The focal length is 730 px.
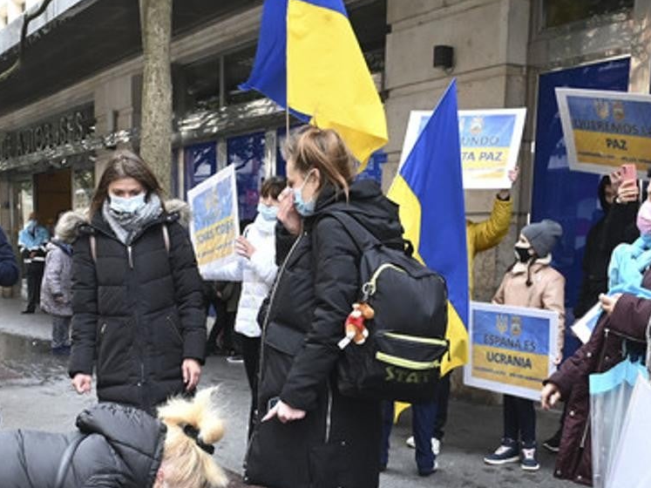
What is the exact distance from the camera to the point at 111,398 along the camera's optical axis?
330 cm

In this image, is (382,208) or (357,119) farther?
(357,119)

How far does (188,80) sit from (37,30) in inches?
95.7

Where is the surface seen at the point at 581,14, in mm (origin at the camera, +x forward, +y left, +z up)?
(6250, -2201, 1971)

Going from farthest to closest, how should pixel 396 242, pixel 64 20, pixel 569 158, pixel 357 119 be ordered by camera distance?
pixel 64 20 > pixel 569 158 > pixel 357 119 > pixel 396 242

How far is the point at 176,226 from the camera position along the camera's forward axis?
3.46 meters

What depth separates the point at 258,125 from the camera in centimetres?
994

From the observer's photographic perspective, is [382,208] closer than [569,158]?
Yes

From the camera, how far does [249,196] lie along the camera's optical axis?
10499mm

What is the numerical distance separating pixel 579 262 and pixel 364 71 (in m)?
3.17

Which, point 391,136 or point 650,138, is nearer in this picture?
point 650,138

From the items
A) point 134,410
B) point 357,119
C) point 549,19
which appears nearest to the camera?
point 134,410

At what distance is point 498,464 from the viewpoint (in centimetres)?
469

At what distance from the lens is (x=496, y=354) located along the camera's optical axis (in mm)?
4655

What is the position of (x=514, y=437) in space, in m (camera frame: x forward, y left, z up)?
(4.77, -1.25, -1.28)

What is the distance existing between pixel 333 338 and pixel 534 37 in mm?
4869

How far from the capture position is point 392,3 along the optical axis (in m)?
7.44

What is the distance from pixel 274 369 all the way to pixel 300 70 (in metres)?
1.78

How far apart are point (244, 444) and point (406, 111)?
12.3ft

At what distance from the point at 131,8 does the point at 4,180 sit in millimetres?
10565

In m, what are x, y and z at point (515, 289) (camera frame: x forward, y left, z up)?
(4.67, -1.23, -0.30)

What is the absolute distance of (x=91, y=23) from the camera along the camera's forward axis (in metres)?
10.9

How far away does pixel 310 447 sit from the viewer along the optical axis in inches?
100
